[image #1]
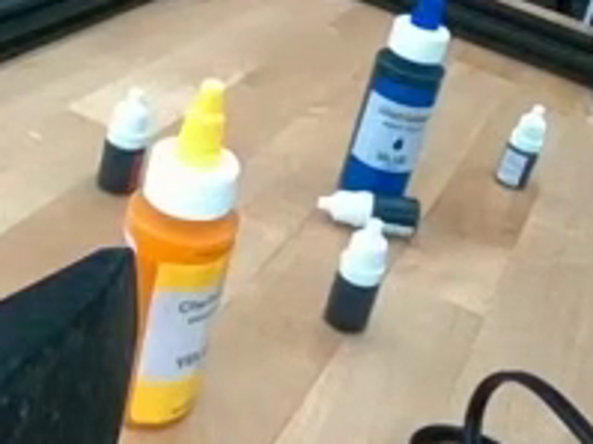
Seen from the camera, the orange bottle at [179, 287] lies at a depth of 12.0 in.
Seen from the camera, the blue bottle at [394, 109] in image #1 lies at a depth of 17.8 in.
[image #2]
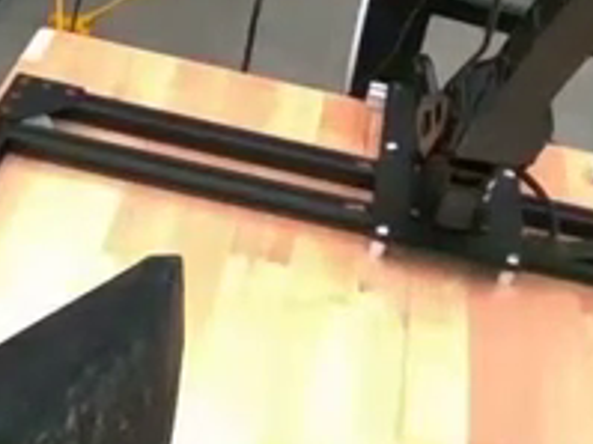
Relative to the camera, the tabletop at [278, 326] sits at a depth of 28.0 in.
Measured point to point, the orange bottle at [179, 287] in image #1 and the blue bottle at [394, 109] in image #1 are 7.2 in apart.
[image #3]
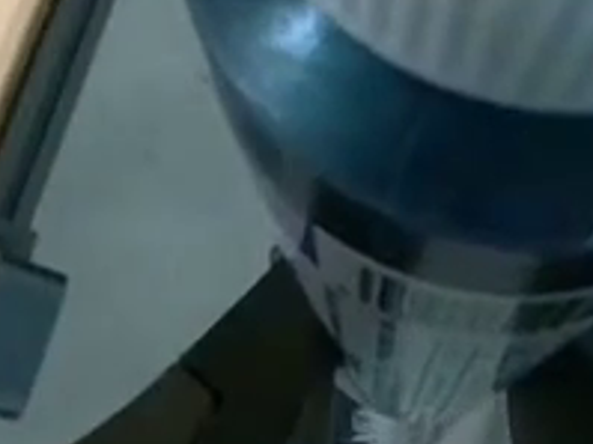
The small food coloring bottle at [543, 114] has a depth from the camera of 1.9 in.
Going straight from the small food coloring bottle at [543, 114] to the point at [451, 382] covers 1.5 in.
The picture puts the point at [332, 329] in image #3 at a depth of 3.3 in.
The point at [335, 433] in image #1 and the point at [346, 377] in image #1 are 1.3 in apart.
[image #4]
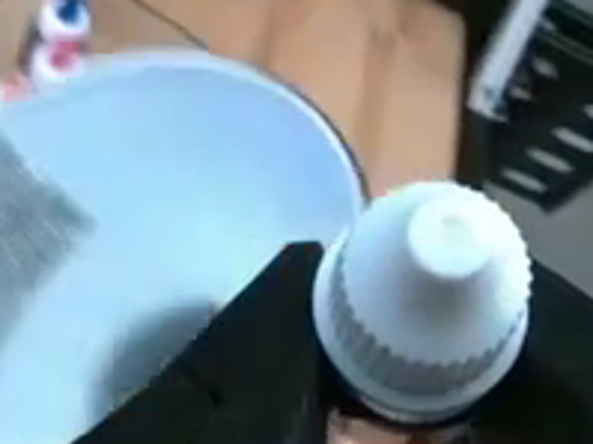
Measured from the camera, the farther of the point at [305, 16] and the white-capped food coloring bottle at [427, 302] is the point at [305, 16].
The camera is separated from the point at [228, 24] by 29.8 in.
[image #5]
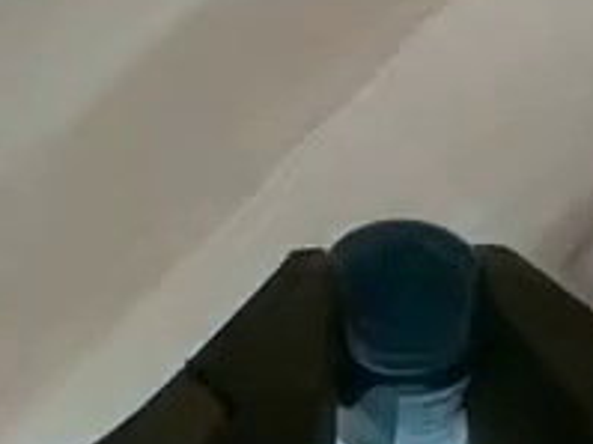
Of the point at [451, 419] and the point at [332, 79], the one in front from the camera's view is the point at [451, 419].
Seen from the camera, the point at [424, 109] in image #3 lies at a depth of 1.9 in.
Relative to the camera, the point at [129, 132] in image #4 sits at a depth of 10.4 in.
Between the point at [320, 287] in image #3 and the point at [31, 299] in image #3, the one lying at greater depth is the point at [31, 299] in image #3.
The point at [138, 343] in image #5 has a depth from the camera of 9.6 in.
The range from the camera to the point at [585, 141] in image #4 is 38.6 in.
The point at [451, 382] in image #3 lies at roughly 3.2 in from the camera.
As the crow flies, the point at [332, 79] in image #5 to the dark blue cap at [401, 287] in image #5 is 5.7 in.
